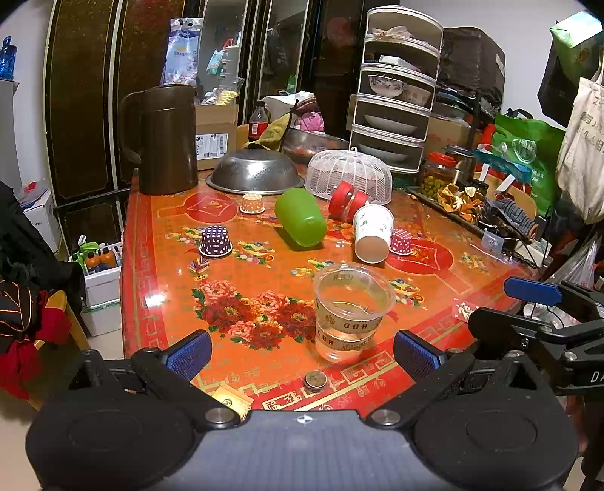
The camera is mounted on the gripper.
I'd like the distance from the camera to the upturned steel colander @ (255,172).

23.9 in

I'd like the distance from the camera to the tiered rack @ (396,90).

24.2 in

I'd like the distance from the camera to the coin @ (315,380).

9.4 in

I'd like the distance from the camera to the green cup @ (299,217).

16.0 in

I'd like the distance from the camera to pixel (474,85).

31.8 in

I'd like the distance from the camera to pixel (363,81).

26.0 in

